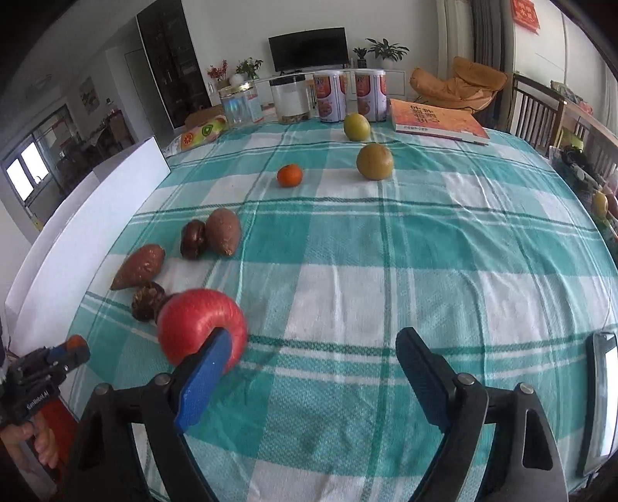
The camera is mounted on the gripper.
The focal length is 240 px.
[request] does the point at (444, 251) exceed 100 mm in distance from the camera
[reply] Yes.
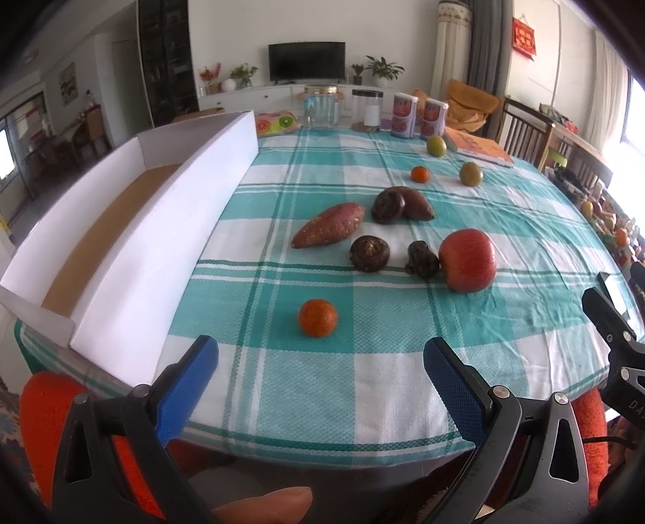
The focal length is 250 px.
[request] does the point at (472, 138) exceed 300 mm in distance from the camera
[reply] Yes.
